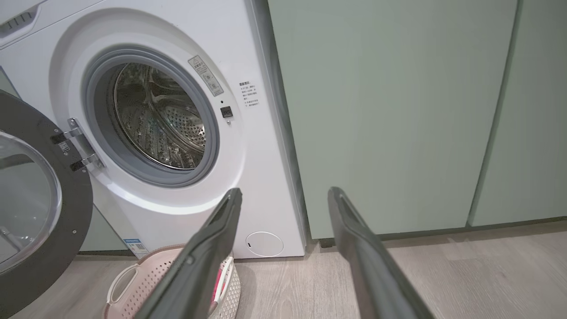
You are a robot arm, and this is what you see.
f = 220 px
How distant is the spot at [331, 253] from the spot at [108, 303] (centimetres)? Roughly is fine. ~62 centimetres
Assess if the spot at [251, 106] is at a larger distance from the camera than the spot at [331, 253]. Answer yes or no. No
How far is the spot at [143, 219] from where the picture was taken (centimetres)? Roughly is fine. ~67 centimetres
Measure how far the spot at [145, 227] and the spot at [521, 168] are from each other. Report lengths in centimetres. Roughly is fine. ~103 centimetres
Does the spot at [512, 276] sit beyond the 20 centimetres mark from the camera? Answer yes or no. Yes
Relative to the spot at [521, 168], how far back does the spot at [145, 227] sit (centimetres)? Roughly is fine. ~20 centimetres
